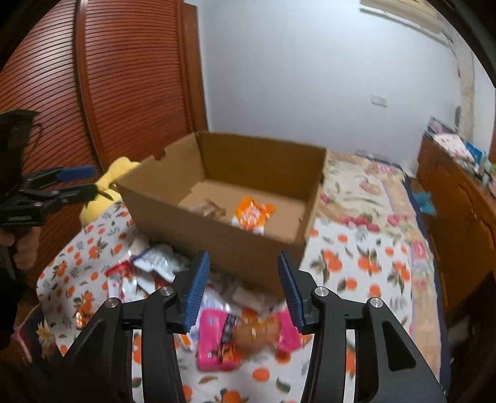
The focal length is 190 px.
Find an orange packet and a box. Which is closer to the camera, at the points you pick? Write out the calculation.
Orange packet: pixel (253, 215), depth: about 35.0 cm
Box: pixel (217, 245), depth: about 21.3 cm
Depths: 21.3 < 35.0
Closer: box
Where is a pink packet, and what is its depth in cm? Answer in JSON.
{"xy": [217, 338], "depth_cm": 17.3}
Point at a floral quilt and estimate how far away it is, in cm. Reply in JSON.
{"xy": [366, 186], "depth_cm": 89.6}
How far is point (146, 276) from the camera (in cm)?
24.8
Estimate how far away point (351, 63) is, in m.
1.190
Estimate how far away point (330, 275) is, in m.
0.249
